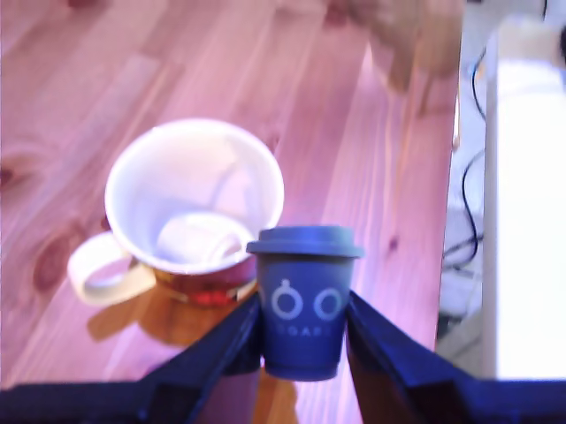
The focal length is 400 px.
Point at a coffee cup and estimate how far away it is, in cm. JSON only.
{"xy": [142, 155], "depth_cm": 19.7}
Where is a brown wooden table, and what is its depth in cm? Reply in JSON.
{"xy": [176, 61], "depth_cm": 34.4}
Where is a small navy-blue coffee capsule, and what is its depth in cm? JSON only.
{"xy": [305, 301], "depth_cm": 10.5}
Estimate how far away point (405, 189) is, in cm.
30.0
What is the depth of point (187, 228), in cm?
24.4
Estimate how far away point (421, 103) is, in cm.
34.6
